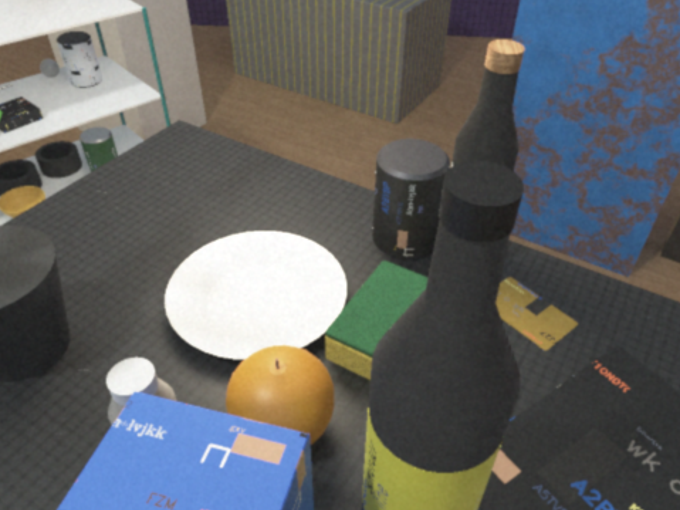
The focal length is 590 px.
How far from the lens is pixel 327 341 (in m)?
0.517

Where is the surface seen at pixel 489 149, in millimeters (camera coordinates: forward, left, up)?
(528, -135, 95)

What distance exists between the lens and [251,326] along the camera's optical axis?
0.560 m

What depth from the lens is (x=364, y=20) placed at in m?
2.342

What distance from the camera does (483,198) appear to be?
0.702ft

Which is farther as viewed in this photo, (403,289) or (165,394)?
(403,289)

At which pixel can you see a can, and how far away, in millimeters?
[408, 198], 579 millimeters

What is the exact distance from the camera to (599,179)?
5.583 ft

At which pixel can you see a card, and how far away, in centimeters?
(531, 314), 57.6 centimeters

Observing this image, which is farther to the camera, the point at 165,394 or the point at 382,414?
the point at 165,394

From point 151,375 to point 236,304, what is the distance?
0.642 ft

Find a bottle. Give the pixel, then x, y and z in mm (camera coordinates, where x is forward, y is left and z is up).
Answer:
(443, 385), at (262, -47, -59)

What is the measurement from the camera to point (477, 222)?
8.49 inches

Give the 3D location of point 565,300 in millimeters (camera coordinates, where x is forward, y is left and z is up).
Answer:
(592, -231, -46)

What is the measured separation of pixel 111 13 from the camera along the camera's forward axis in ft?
4.107

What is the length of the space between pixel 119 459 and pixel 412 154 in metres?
0.406

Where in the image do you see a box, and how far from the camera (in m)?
(196,509), 0.268 m

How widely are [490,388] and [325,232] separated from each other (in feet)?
1.387

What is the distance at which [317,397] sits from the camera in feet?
1.410

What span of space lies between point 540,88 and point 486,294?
156.9cm

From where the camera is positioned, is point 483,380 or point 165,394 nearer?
point 483,380
